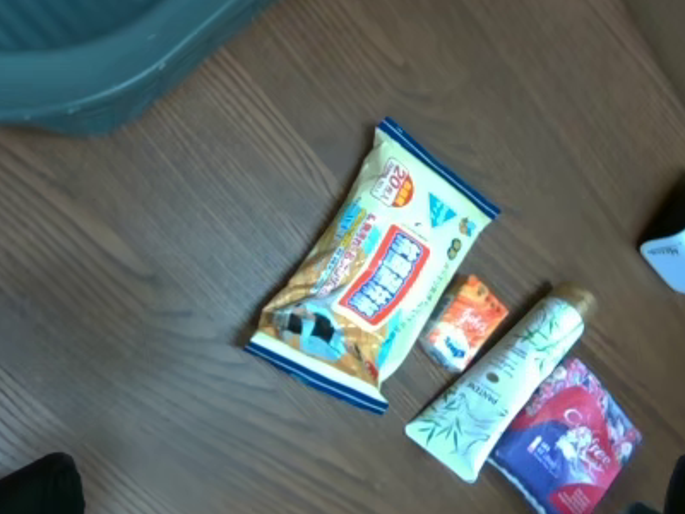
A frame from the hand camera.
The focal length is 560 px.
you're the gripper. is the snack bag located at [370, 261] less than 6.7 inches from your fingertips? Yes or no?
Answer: No.
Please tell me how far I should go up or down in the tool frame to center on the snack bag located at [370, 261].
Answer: Down by 4.1 inches.
